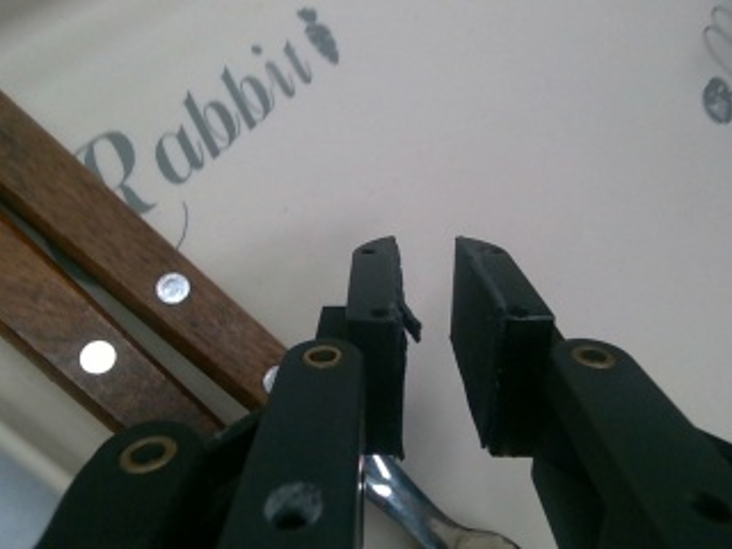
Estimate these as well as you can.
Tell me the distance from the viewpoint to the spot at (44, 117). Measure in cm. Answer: 11.3cm, roughly.
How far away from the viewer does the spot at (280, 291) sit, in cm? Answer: I'd estimate 12.0cm.
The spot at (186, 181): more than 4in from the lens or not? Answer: Yes
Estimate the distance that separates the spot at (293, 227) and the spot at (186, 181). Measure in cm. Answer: About 2.8cm, straight-line.
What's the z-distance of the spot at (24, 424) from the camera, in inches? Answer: 3.4in from the camera.
